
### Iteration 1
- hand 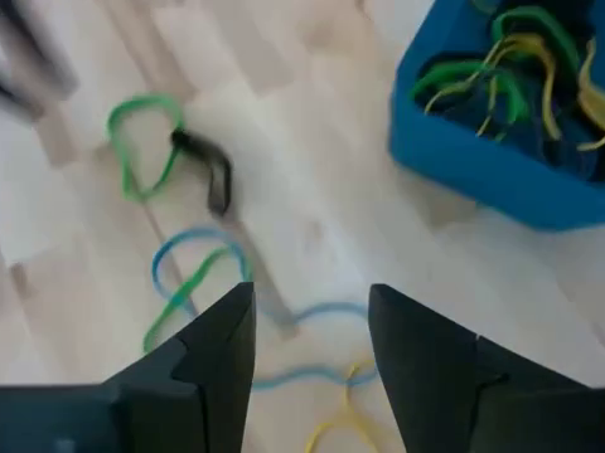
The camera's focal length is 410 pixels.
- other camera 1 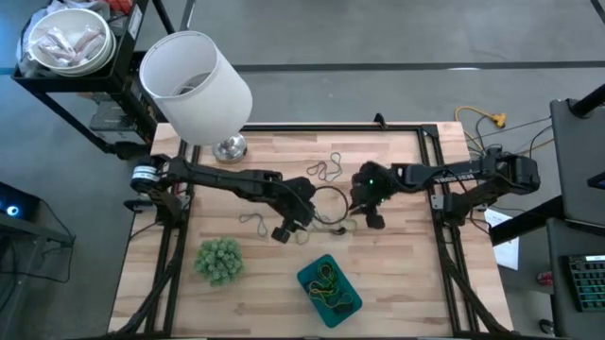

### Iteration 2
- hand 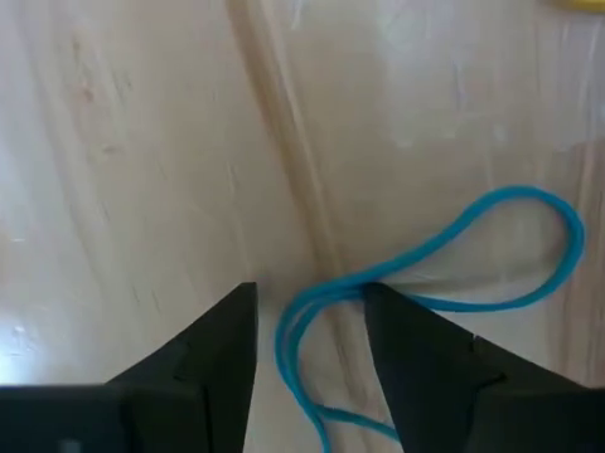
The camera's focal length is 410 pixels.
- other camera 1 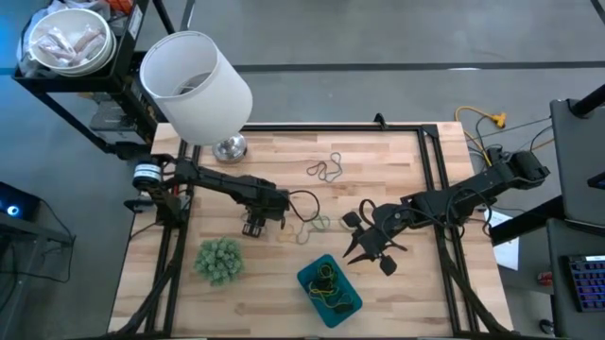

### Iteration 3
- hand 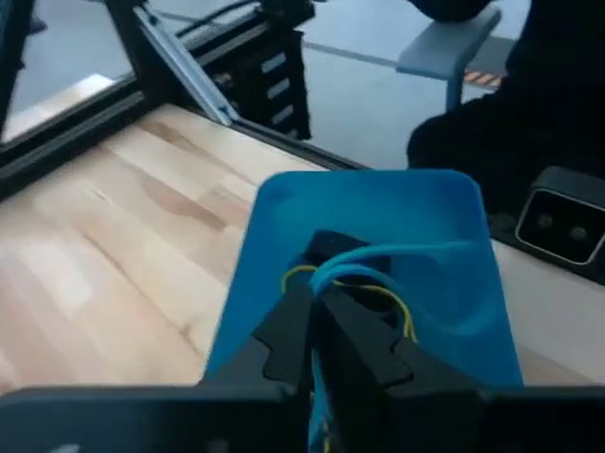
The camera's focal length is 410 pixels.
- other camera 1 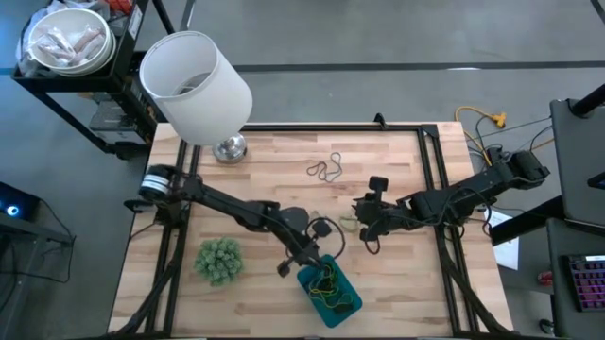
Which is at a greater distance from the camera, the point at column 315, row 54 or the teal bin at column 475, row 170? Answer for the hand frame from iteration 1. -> the point at column 315, row 54
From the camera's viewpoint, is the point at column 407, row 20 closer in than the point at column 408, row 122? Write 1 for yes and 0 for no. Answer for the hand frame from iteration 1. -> 0
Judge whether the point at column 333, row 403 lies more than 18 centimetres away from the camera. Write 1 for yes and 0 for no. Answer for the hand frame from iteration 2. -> 0
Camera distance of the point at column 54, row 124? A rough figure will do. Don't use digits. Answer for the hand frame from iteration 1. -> twenty-five centimetres
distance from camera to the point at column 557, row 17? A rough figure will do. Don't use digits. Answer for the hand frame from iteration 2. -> eight centimetres
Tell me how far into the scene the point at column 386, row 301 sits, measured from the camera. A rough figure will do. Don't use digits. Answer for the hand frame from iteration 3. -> twenty-five centimetres
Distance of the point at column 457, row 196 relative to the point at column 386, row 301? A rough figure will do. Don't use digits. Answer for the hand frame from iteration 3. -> seven centimetres
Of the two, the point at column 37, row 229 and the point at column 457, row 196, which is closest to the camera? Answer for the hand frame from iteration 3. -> the point at column 457, row 196
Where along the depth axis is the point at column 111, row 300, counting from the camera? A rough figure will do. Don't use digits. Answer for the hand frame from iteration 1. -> twenty-two centimetres
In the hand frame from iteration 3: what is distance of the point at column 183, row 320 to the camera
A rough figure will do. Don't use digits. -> twenty-seven centimetres
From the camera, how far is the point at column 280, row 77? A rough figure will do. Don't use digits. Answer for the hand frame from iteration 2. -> eight centimetres
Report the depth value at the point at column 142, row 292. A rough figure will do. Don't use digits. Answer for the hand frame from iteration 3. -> twenty-nine centimetres
